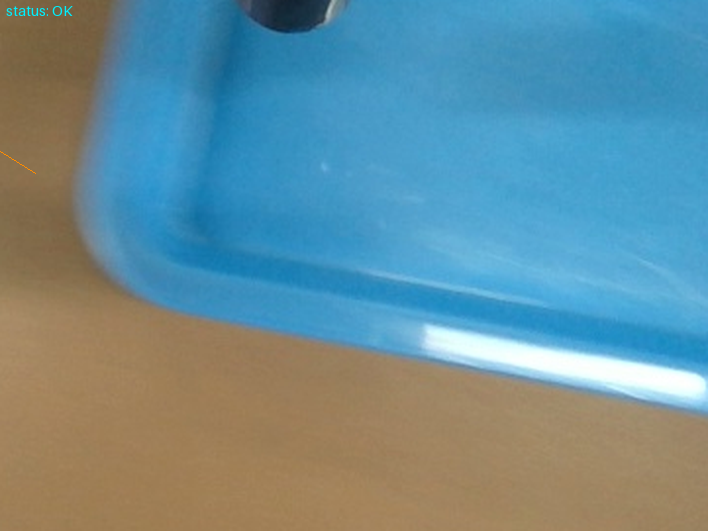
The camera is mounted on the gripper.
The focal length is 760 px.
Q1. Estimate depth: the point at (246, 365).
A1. 25.8cm

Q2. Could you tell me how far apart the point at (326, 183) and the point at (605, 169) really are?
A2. 9.5cm

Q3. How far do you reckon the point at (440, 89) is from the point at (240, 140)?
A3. 7.2cm

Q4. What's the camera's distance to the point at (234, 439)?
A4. 25.7cm

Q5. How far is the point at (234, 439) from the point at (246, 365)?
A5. 2.5cm

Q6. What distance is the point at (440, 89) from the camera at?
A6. 26.8cm

